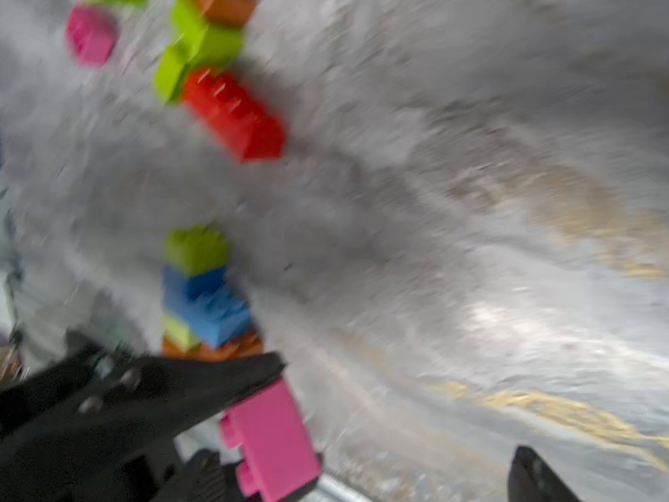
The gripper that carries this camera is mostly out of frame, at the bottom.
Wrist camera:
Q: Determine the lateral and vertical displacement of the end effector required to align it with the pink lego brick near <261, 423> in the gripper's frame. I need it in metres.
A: The in-plane displacement from the gripper axis to the pink lego brick near <261, 423> amounts to 0.036 metres left and 0.028 metres down.
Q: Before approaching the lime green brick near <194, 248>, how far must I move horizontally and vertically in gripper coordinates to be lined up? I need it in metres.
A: Move the gripper 0.121 metres left and 0.051 metres down.
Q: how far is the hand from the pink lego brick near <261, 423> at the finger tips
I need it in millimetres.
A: Looks like 59 millimetres.
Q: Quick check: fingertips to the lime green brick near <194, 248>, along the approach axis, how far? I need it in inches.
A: Estimated 7.6 inches.
